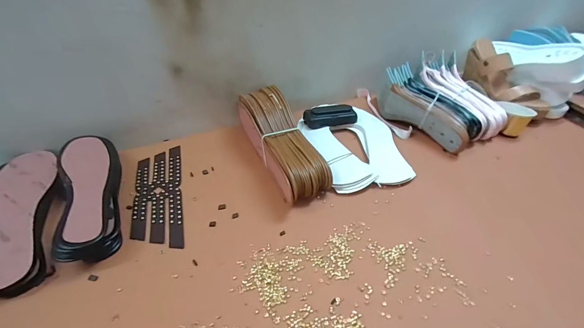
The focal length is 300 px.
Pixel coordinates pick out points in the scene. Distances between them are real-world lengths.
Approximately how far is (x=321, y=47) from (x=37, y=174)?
1.860 ft

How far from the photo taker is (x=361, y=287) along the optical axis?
371 millimetres

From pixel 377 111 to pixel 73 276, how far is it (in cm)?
60.3

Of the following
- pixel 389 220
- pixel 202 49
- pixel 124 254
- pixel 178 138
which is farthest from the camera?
pixel 178 138

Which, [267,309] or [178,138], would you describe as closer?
[267,309]

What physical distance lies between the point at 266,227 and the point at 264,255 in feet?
0.16

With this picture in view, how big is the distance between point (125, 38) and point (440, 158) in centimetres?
60.6

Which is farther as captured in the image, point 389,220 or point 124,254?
point 389,220

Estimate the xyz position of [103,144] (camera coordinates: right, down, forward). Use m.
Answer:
(-0.294, -0.031, 0.470)

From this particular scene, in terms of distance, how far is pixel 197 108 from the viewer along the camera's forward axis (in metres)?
0.56

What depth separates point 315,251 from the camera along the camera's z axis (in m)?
0.41

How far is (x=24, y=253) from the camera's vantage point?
351 mm

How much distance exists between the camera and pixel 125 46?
0.52m

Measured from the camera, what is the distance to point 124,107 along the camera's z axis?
0.54 m

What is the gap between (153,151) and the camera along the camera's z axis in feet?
1.77

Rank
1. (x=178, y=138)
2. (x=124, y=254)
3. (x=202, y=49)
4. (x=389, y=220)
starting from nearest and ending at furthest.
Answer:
1. (x=124, y=254)
2. (x=389, y=220)
3. (x=202, y=49)
4. (x=178, y=138)

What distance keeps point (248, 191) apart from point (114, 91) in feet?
0.96

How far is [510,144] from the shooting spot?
60.6 centimetres

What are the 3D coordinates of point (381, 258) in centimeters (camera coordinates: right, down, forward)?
(11.9, 12.6, 40.2)

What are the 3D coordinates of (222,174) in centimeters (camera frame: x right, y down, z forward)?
(-11.7, 1.9, 50.8)

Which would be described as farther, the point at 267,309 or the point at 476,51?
the point at 476,51

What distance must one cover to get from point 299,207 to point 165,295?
0.21 m

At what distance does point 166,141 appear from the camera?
0.56m
